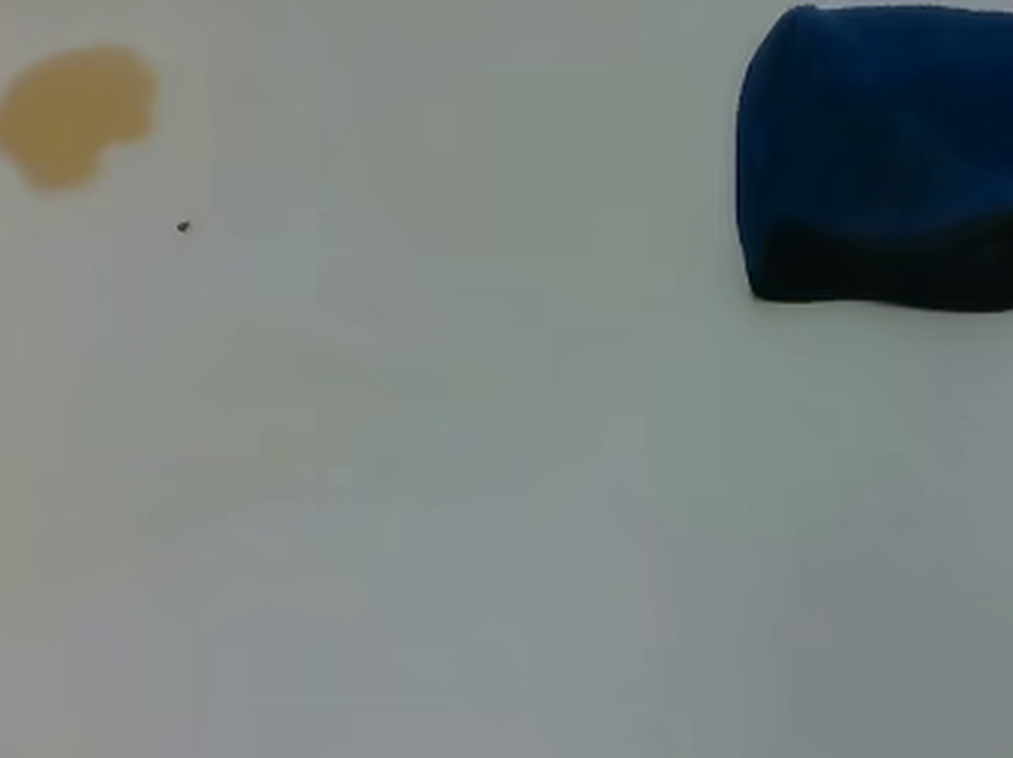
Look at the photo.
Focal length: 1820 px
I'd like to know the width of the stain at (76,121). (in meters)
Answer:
0.061 m
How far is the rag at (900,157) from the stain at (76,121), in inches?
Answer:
10.9 in
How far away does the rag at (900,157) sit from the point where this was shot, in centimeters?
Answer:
60.8 cm
